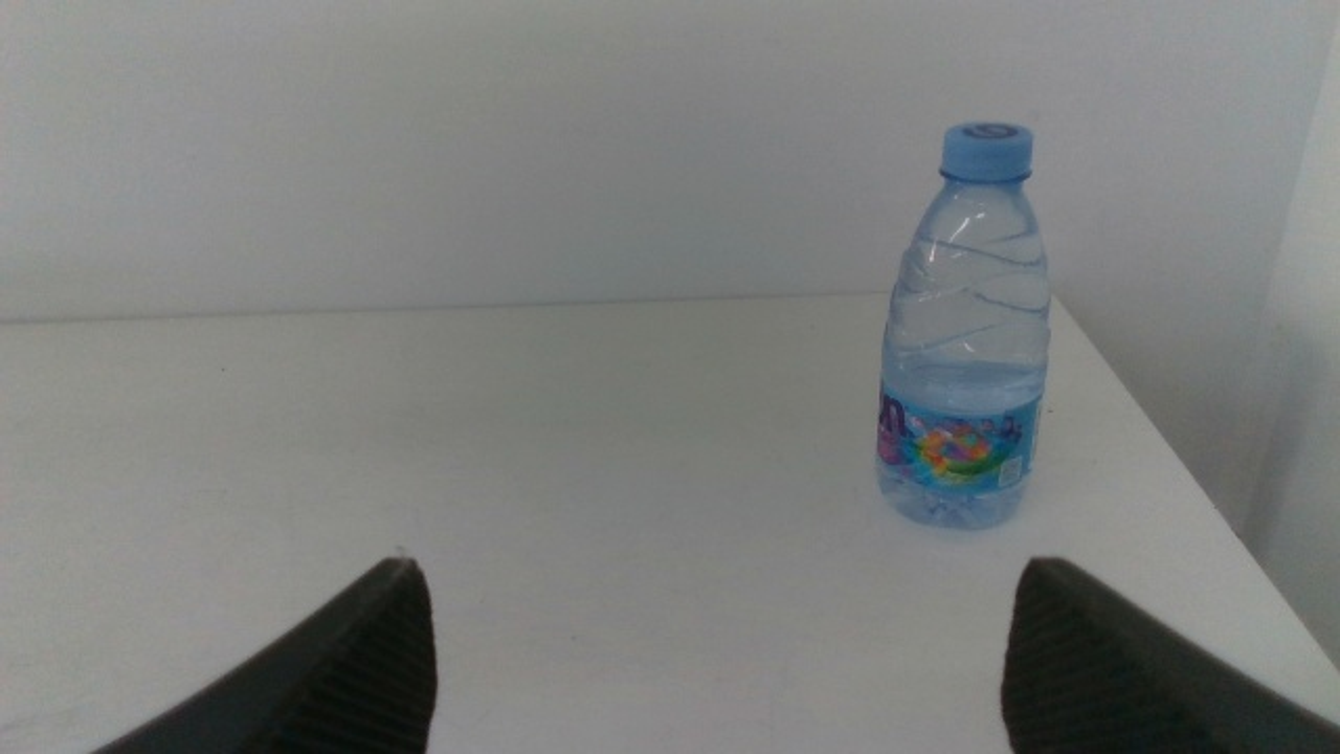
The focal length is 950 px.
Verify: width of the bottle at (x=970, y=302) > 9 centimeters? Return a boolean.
false
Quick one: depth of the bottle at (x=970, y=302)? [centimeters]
35.7 centimeters
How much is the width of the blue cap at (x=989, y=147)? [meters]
0.030 meters
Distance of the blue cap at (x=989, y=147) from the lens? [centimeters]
33.1 centimeters
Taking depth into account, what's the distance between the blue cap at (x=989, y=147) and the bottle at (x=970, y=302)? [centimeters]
5.8 centimeters
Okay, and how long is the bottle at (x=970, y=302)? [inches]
6.5 inches
